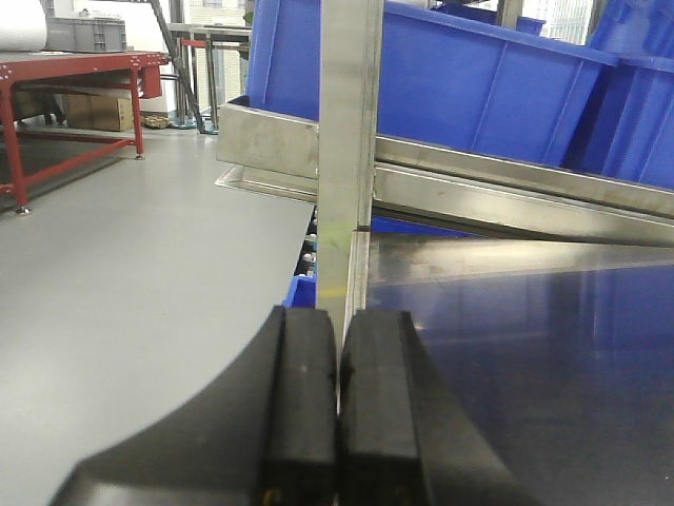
The point at column 418, row 394 — depth? Report lengths in meters.
The camera is 0.085m from the point at column 418, row 394.

is the camera less than 2m away from the point at column 133, row 401
yes

Compared to the point at column 306, row 461, how much farther from the lens is the point at column 358, row 92? Report lengths in meters.
The point at column 358, row 92 sits 0.482m further back.

Estimate how far from the lens the point at column 328, row 214 is. Report lengths in meters.
It's 0.604m away.

What distance is there between the point at column 358, row 92 and the point at column 306, row 461? Report lengths in meters.
I'd say 0.516m.

